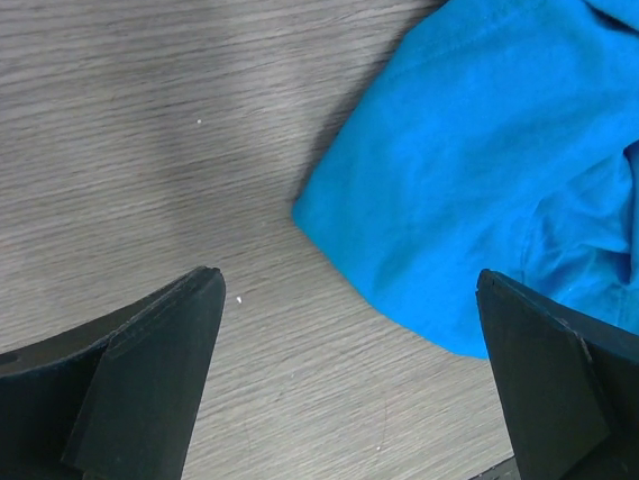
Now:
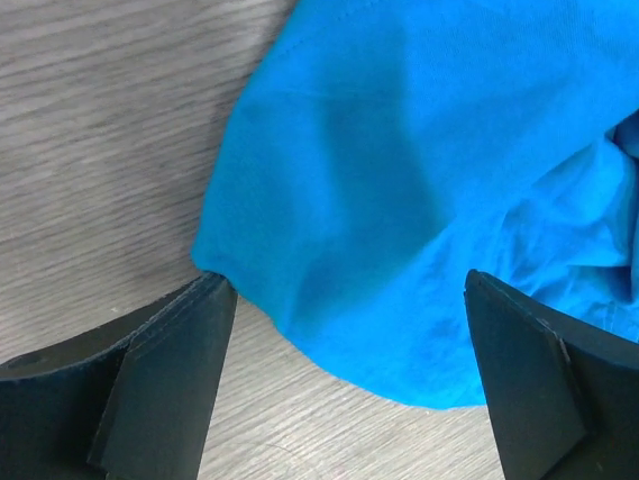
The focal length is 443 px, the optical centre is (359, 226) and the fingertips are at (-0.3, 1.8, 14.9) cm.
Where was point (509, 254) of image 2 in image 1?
[539, 232]
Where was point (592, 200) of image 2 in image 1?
[609, 198]
